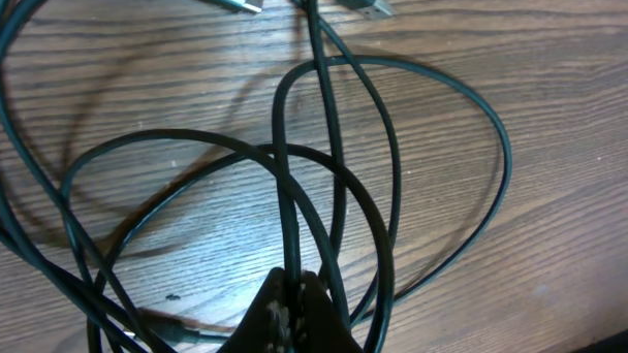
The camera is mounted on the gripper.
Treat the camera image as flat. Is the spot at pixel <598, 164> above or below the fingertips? above
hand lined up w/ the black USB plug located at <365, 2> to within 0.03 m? no
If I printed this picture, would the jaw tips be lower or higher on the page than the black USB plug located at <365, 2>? lower
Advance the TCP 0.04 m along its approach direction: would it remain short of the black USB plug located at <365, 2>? yes
